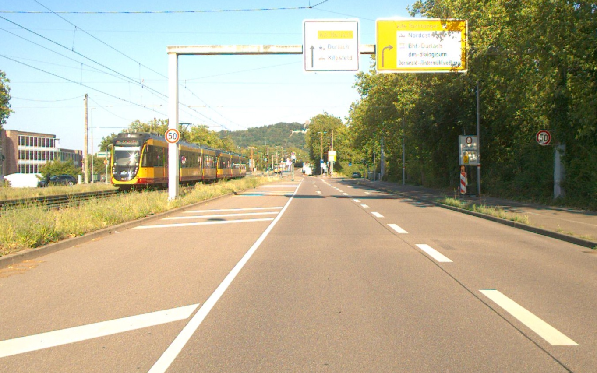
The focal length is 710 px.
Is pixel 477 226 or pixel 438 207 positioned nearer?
pixel 477 226

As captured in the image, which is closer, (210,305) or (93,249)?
(210,305)

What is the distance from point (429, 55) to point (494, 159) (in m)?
13.5

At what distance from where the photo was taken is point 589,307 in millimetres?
7980

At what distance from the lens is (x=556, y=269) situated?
1105 centimetres

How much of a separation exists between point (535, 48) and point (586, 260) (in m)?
16.8

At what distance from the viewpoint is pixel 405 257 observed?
12.5m

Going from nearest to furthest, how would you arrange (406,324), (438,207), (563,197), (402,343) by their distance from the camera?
(402,343)
(406,324)
(563,197)
(438,207)

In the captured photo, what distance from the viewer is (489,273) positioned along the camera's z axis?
10.6m

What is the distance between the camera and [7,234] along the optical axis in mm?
12730

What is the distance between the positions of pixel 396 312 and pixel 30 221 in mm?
8420

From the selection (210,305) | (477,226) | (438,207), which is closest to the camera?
(210,305)

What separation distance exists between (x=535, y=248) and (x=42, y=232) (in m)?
9.54

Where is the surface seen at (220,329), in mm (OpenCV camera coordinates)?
(-742, 1291, 6815)

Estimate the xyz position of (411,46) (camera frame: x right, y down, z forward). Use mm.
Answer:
(4522, -5358, 28012)

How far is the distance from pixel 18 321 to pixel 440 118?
3677cm

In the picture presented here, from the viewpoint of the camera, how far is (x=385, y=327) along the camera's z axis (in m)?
6.90

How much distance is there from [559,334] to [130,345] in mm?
3956

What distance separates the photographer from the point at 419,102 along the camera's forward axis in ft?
146

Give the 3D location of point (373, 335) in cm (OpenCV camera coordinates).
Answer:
(71, 133, 664)

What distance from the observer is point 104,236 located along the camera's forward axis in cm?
1569

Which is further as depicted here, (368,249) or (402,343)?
(368,249)

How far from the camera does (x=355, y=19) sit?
2808 cm
